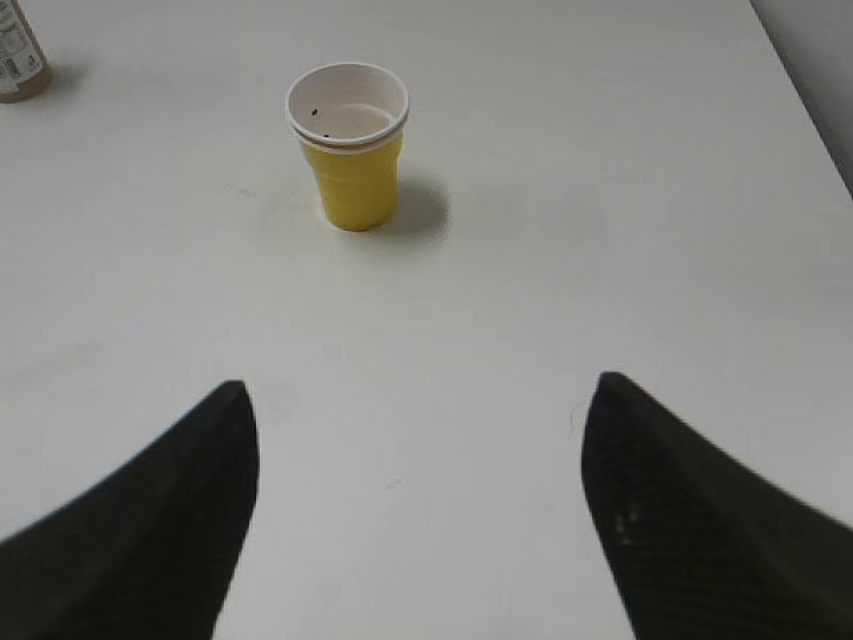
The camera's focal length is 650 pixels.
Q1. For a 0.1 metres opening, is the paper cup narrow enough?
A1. yep

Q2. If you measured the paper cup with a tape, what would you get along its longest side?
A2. approx. 0.097 metres

